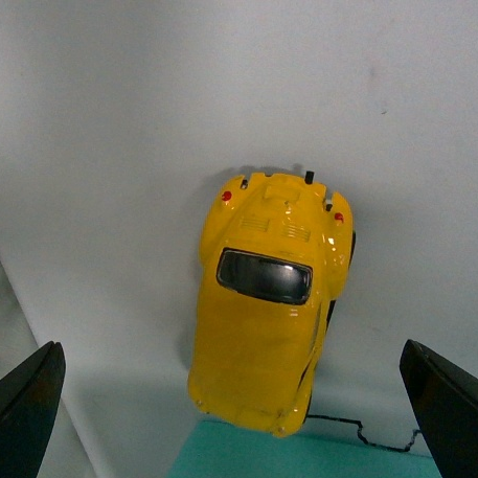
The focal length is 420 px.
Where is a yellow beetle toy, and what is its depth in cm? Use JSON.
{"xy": [272, 303], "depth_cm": 11.6}
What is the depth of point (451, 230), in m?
0.126
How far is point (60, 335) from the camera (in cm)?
21.8
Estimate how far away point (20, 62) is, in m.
0.147
